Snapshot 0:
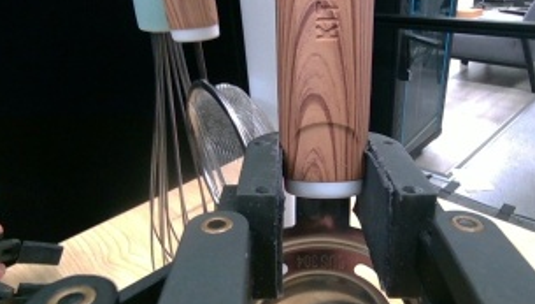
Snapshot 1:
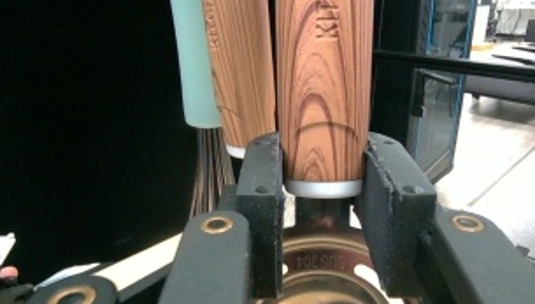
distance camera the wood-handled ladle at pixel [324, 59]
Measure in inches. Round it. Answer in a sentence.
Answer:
From the viewpoint of this photo, the wood-handled ladle at pixel [324, 59] is 4 inches away.
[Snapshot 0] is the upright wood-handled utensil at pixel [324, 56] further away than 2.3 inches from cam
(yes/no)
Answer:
yes
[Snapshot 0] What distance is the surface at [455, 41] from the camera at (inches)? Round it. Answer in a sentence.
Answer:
The surface at [455, 41] is at a depth of 113 inches.
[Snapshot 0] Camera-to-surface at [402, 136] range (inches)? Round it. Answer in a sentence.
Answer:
The surface at [402, 136] lies at roughly 70 inches from the camera.
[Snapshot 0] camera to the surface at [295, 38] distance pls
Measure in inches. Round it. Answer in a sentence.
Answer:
The surface at [295, 38] appears at a camera distance of 4 inches.
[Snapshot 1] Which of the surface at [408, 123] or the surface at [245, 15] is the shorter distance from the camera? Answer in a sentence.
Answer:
Weighing the surface at [408, 123] against the surface at [245, 15] for camera distance, the nearer is the surface at [245, 15].
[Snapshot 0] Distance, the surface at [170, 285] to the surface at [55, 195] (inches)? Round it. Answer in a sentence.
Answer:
The distance separating the surface at [170, 285] and the surface at [55, 195] is roughly 51 inches.
